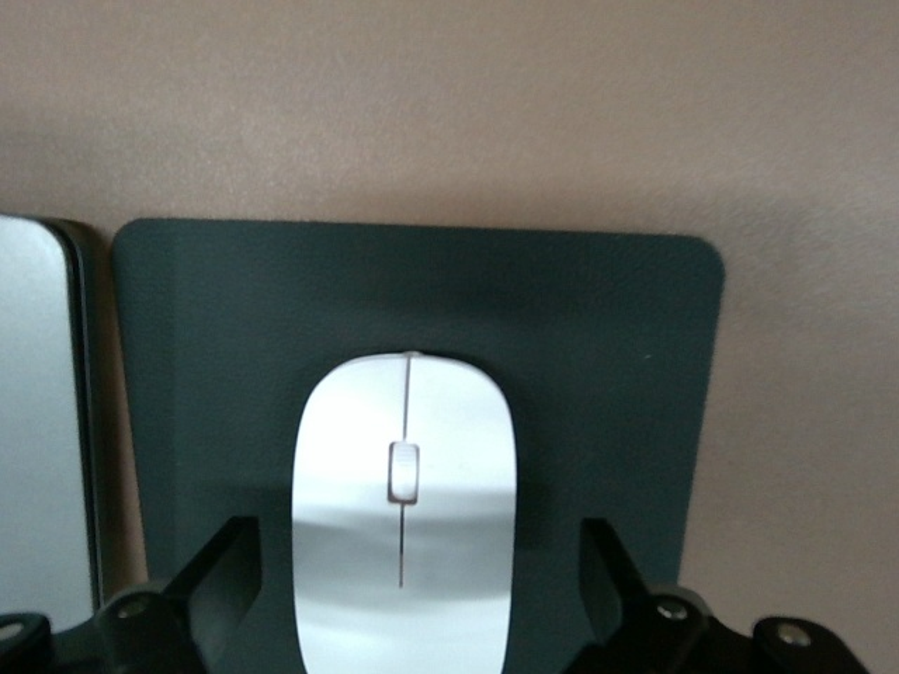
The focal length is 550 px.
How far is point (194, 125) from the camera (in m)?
0.134
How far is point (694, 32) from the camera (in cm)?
13.0
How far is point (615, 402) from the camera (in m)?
0.151
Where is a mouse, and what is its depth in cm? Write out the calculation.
Position in the image: (408, 483)
Edges: (292, 512), (514, 512)
Size in the image = 514 - 292 = 222 px
Physical size ≈ 5.8 cm
Depth = focal length × physical size / size in the image = 550 × 5.8 / 222 = 14.4 cm
